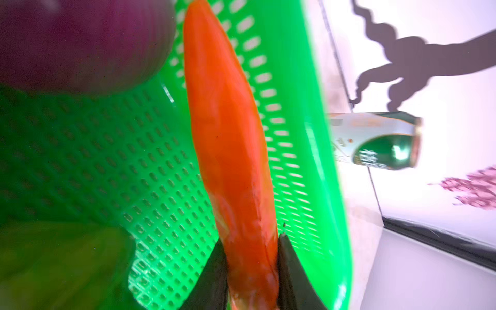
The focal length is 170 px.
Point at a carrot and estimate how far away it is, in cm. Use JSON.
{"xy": [226, 124], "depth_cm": 5.8}
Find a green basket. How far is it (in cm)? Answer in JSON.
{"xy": [99, 159], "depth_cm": 10.6}
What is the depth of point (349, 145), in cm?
21.8
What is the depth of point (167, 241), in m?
0.137
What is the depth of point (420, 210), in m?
0.550
